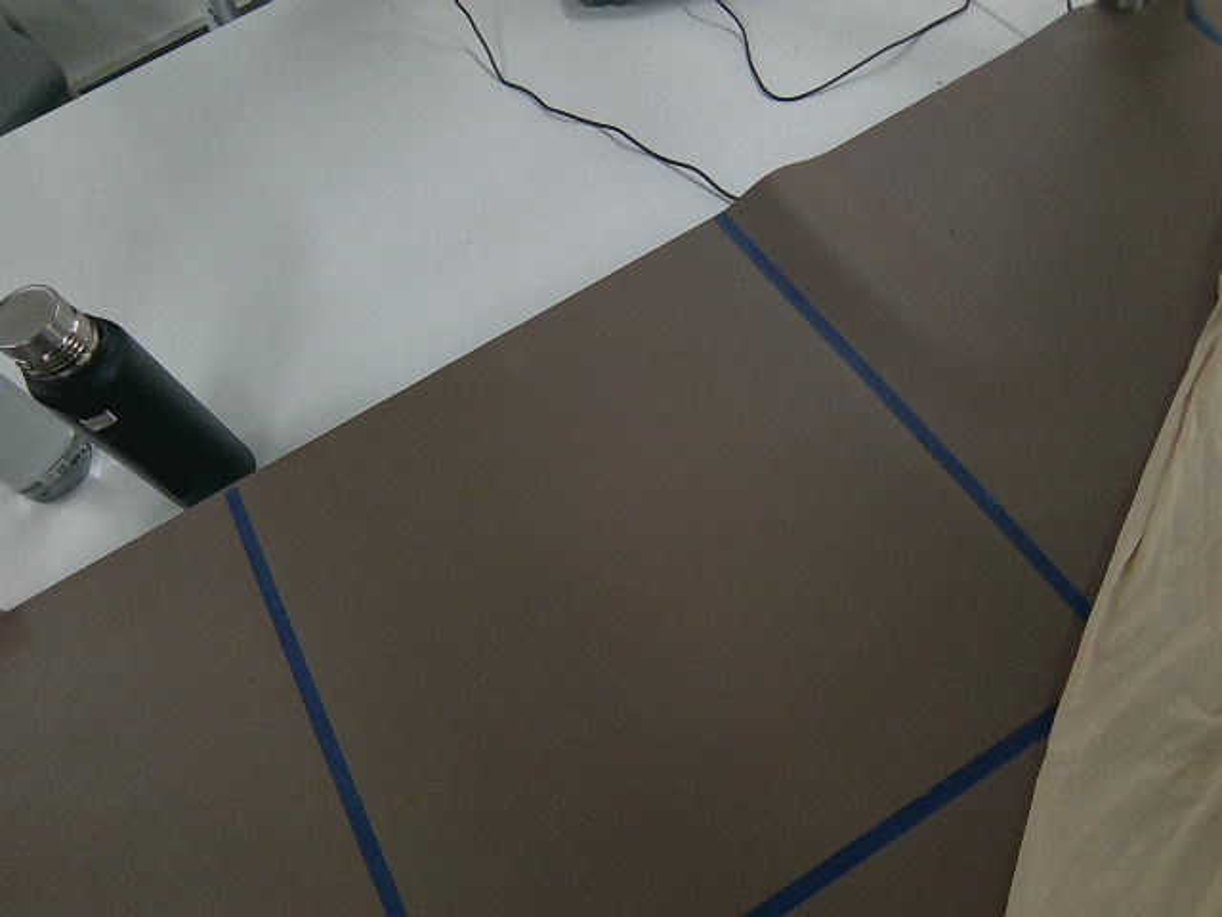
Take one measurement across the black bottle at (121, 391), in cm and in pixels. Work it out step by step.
True span ~ 6.4 cm
Endpoints: (89, 436), (148, 356)
Span in pixels = sqrt((148 - 89)**2 + (436 - 356)**2) = 99 px
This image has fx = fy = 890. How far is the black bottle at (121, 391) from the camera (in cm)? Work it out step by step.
Depth = focal length * true span / span in pixels = 890 * 6.4 / 99 = 57.5 cm
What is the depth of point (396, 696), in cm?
52.2
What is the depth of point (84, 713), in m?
0.55
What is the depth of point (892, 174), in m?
0.65
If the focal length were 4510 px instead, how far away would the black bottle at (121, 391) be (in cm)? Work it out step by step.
Depth = focal length * true span / span in pixels = 4510 * 6.4 / 99 = 291.6 cm
